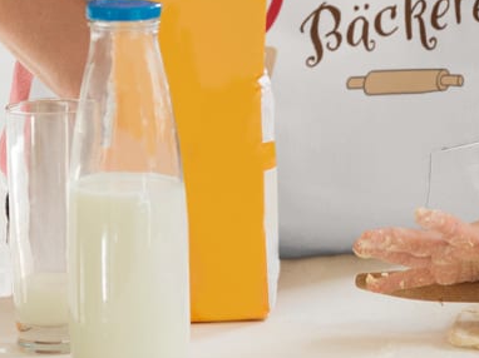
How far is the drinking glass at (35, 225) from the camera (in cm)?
191.3
